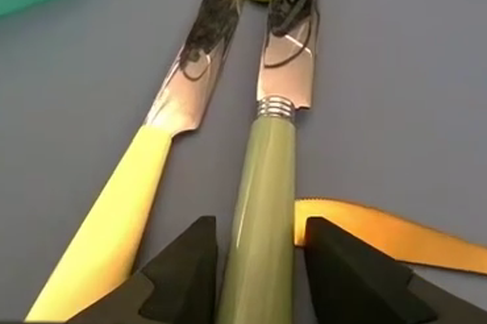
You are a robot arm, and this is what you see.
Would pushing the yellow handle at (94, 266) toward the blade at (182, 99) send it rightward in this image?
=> yes
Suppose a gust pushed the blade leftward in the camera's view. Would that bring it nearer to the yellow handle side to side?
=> yes
